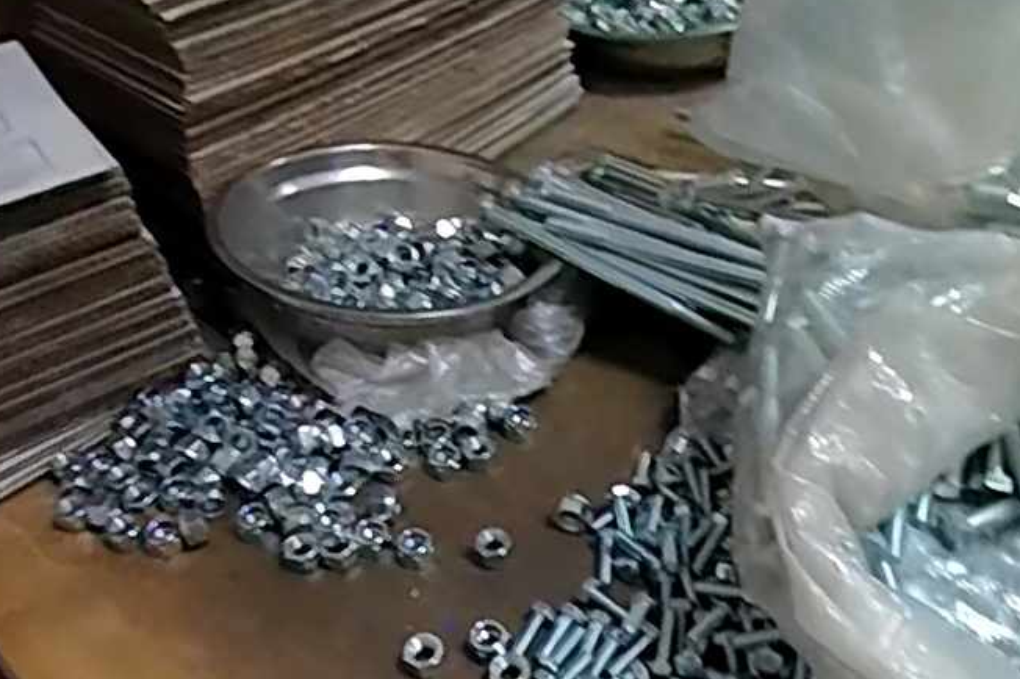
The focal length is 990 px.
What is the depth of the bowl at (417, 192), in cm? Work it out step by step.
Edge pixels: (207, 236), (510, 178)
Physical size ≈ 18.8 cm
Apparent size = √((510 − 207)² + (236 − 178)²) = 309 px
Distance from the camera = focal length × physical size ÷ apparent size = 990 × 18.8 ÷ 309 = 60.2 cm
